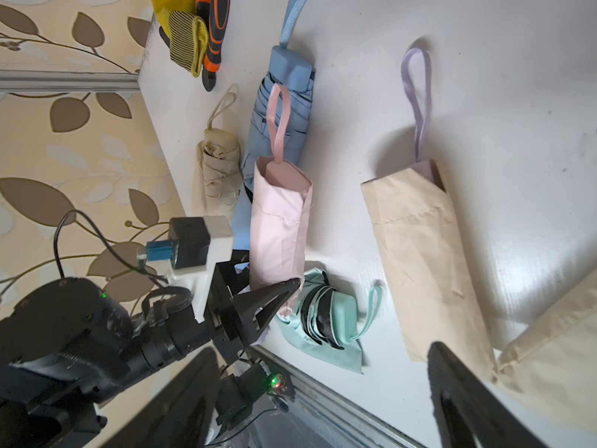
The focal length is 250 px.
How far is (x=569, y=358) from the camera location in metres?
0.129

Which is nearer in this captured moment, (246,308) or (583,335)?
(583,335)

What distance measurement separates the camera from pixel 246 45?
318 mm

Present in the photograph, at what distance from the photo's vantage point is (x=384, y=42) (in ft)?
0.626

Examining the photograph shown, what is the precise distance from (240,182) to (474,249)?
341mm

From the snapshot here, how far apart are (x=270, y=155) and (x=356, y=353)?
26.6cm

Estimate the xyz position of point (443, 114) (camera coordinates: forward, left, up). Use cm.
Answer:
(17.5, -10.6, 7.5)

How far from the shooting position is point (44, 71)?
633 mm

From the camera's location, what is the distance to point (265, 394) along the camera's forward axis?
0.621 metres

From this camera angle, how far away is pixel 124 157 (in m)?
0.746

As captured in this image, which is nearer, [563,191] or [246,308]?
[563,191]

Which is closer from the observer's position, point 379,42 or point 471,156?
point 471,156

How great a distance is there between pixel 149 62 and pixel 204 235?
600 millimetres

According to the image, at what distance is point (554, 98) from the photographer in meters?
0.131

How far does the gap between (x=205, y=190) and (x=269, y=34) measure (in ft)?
0.813

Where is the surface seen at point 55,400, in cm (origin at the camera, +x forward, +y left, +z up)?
(22.3, 19.9, -13.5)

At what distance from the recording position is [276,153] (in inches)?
9.23

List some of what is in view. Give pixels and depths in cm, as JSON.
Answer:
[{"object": "pink sleeve", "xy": [279, 220], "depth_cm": 23.7}]
